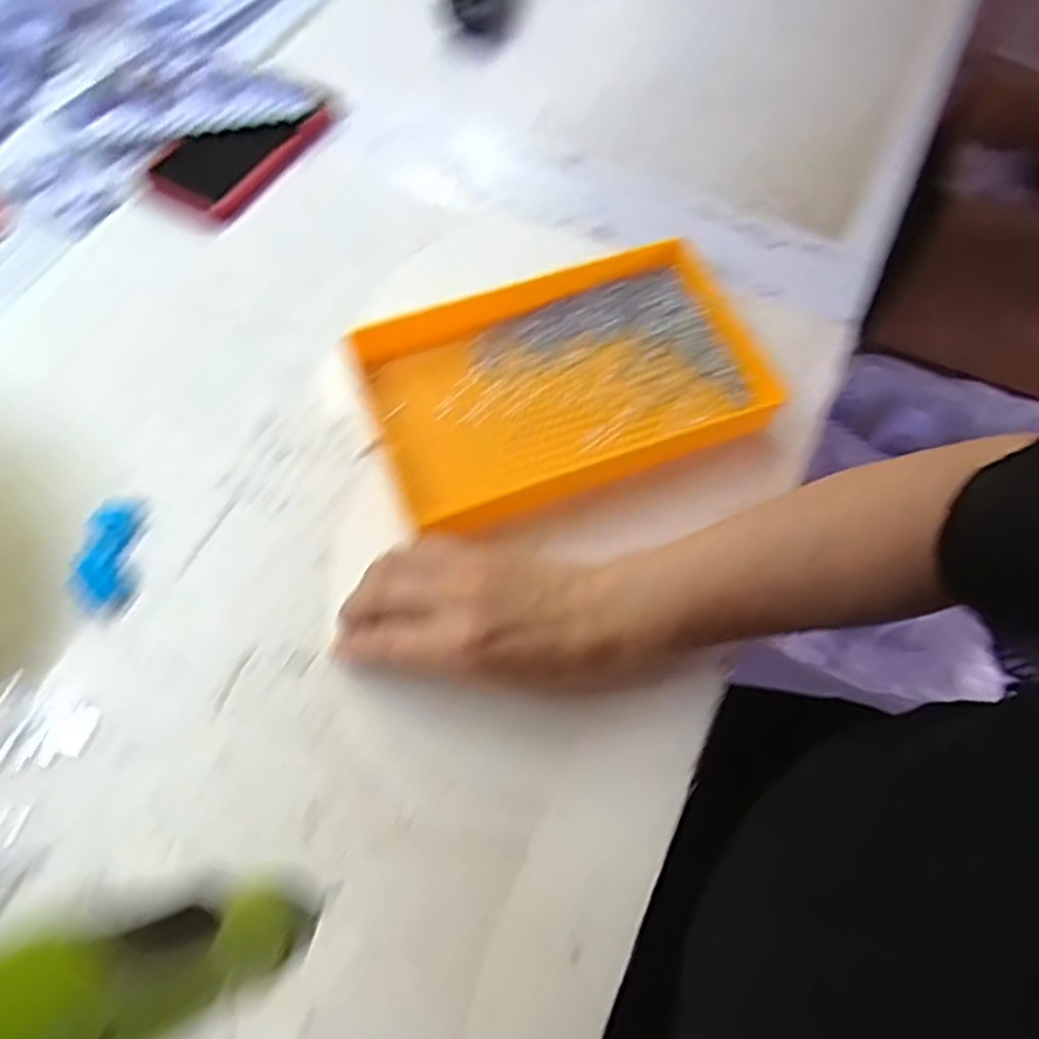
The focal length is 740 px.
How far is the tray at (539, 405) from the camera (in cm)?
48.0
